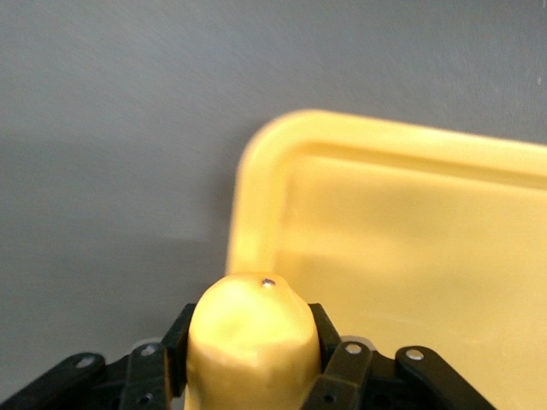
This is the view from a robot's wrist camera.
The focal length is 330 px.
Q1. How far is it from the spot at (426,104) over to the spot at (155,253)? I need it in m. Just the number.
A1. 0.183

Q2. Not the pixel distance, the real one: how far is the spot at (492,155) from the spot at (235,52)? I need it in m. Just the number.
A2. 0.147

Q3. What's the camera's distance to the spot at (229,68)? I need it in m. Just the number.
A3. 0.179

Q4. Roughly how far is the spot at (366,15) from the spot at (85,394) in the actual scene? I need it in m. Just the number.
A4. 0.204

Q5. Work out how far the spot at (426,104) is from the camera's viewpoint. I need it in m. Just the number.
A5. 0.185

Q6. Guess how far the spot at (492,155) is from the lens. I need it in m. Just the number.
A6. 0.173

